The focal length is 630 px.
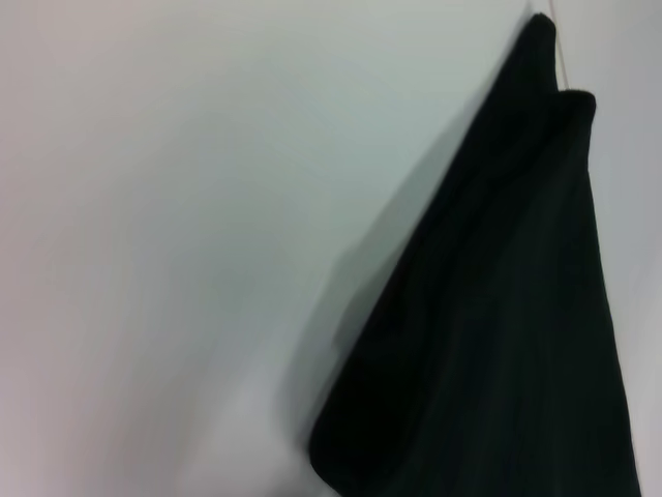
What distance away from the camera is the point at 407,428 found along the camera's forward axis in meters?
0.183

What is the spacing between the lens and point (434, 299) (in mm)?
205

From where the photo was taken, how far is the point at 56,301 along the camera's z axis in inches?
4.55

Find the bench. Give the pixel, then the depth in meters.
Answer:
[175,228], 0.136 meters

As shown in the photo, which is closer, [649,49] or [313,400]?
[313,400]

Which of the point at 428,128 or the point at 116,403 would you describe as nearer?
the point at 116,403

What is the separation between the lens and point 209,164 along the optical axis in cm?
14.2

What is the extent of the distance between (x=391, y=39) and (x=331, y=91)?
3.7cm

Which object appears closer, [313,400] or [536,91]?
[313,400]

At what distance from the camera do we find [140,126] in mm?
127

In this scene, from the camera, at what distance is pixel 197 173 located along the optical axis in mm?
140

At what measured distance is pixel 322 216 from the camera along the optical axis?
177 mm

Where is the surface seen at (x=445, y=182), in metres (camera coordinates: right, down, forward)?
(0.045, -0.026, 0.233)

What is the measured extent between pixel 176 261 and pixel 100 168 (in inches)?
1.04

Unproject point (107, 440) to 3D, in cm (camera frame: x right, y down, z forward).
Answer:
(-4.3, 3.7, 12.6)

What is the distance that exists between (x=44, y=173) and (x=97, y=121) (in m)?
0.015

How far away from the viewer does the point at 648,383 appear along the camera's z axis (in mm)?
597
